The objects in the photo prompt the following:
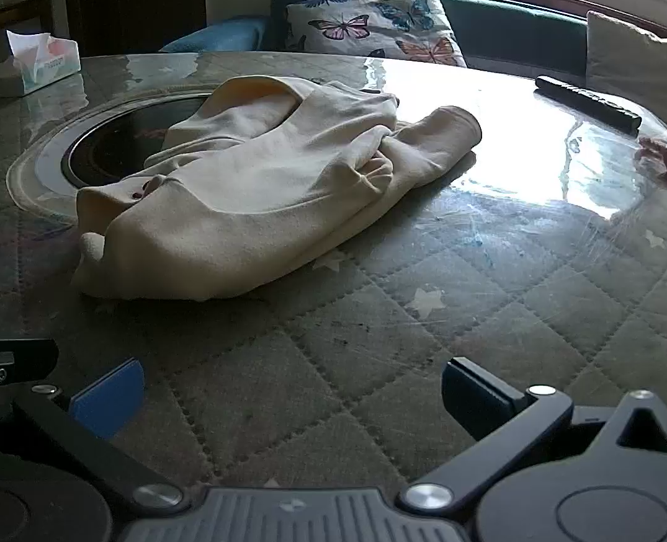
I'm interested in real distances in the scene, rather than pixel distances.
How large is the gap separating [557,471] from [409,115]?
0.42 metres

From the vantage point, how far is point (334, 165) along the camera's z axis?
25.5cm

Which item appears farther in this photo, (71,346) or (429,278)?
(429,278)

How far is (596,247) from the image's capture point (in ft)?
0.88

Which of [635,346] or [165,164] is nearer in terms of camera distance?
[635,346]

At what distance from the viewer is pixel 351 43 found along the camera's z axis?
4.805ft

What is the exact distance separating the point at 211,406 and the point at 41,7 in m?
2.70

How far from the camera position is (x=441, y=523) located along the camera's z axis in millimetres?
53

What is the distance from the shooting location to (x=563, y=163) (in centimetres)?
37.1

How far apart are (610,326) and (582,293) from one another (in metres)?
0.03

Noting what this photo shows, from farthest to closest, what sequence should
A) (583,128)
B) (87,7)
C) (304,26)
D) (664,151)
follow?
(87,7) → (304,26) → (583,128) → (664,151)

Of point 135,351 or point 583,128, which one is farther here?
point 583,128

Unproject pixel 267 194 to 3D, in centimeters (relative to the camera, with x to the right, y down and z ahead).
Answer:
(-3.7, -4.3, 25.4)

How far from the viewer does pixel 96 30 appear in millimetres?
2114

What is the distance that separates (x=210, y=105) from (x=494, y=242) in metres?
0.26

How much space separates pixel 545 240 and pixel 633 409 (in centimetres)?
21.6

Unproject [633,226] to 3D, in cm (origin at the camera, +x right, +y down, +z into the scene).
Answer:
(22.8, -3.1, 29.5)

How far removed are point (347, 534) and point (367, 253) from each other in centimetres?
20.6

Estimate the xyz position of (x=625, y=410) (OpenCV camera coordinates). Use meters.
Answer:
(0.058, 0.028, 0.075)

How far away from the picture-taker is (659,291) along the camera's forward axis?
9.27 inches

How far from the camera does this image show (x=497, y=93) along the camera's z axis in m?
0.53

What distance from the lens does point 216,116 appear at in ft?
1.14

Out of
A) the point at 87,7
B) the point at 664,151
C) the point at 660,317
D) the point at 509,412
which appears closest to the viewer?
the point at 509,412
